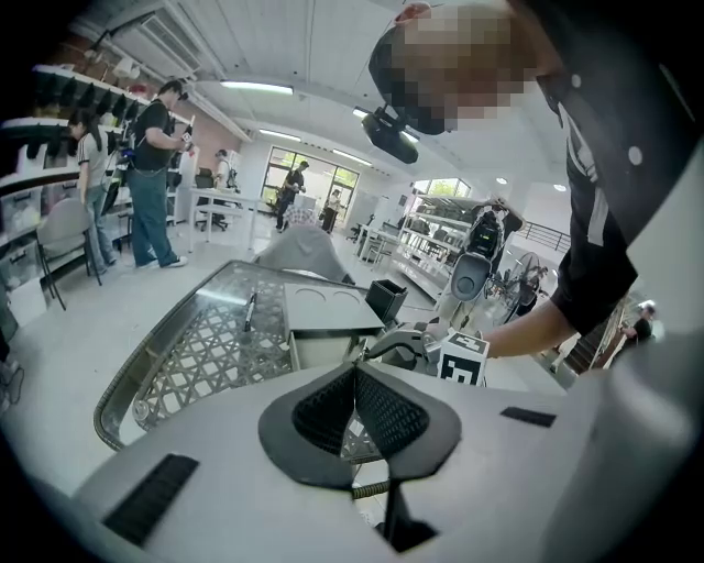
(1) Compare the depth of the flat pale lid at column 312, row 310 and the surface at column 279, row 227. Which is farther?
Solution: The surface at column 279, row 227
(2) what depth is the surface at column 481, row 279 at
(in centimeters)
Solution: Approx. 132.8 centimeters
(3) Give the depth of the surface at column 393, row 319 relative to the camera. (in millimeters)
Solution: Approx. 529 millimeters
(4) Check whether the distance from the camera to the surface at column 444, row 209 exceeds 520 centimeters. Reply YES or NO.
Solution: NO
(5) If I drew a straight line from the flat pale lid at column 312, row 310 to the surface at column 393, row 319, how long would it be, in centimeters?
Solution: Approx. 28.0 centimeters
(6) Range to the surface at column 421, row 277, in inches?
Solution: Approx. 134.8 inches
